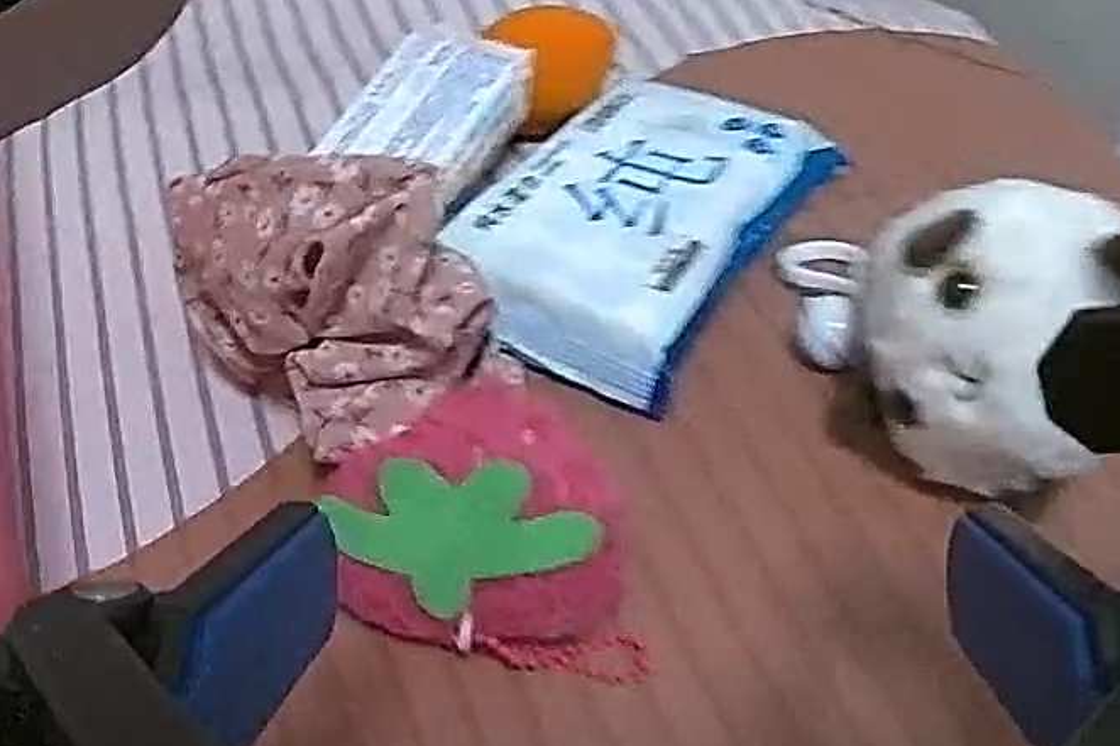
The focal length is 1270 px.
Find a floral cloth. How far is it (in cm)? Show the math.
Position in the image: (313, 274)
Opposite edges: (271, 158), (394, 431)
Size in the image = sqrt((394 - 271)^2 + (431 - 158)^2) = 299 px
Physical size ≈ 6.5 cm
Distance from the camera = focal length * physical size / size in the image = 1270 * 6.5 / 299 = 27.6 cm
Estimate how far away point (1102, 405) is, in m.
0.16
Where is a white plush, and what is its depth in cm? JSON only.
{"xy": [980, 274], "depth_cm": 26.1}
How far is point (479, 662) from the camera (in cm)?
25.3
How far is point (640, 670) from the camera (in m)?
0.25
